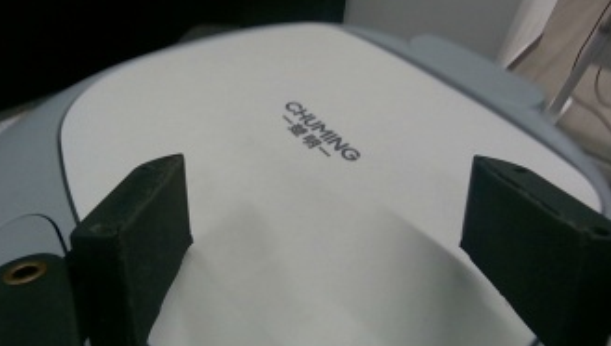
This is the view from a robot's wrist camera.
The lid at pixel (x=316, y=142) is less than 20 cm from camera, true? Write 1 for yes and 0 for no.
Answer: 1
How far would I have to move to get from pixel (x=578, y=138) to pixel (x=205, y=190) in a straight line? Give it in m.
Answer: 1.884 m
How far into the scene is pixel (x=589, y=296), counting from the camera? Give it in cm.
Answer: Close to 6.9 cm.
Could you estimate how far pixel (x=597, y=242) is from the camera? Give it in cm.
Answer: 6.5 cm.
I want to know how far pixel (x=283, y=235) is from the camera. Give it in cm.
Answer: It's 11.5 cm away.
